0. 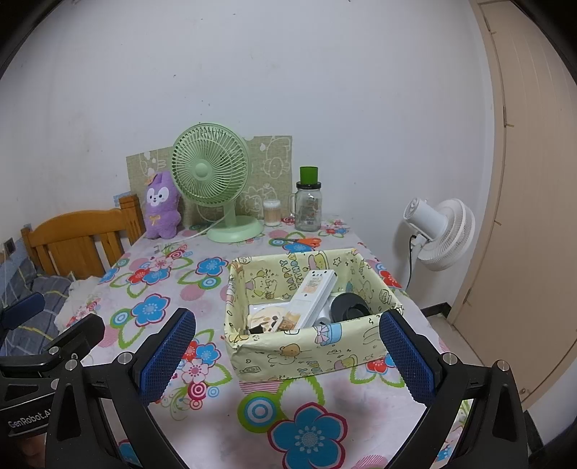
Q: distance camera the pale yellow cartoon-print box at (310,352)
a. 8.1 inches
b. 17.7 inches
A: a
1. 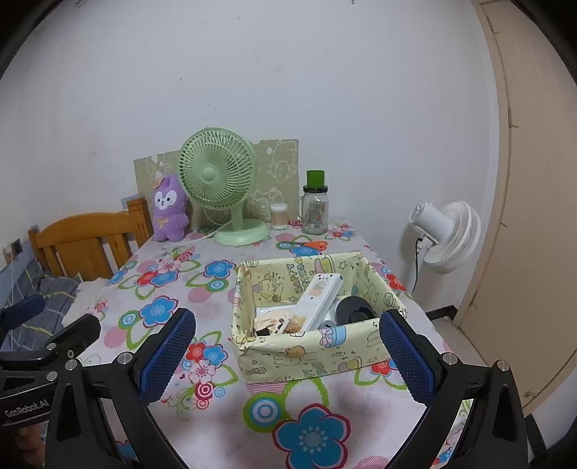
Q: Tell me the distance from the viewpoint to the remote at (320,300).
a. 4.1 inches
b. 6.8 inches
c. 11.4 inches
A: c
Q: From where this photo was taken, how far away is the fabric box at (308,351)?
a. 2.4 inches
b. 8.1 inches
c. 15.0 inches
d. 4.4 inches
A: b
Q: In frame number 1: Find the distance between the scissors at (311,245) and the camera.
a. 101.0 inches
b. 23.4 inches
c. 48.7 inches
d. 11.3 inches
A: b
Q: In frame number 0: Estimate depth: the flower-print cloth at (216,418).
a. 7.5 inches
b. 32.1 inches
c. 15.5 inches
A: a
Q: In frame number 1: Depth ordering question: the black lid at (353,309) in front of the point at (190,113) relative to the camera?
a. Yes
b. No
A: a
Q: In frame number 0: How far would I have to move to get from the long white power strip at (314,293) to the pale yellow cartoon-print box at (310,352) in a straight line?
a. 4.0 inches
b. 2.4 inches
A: a
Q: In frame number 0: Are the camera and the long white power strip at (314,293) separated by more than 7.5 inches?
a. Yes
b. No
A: a
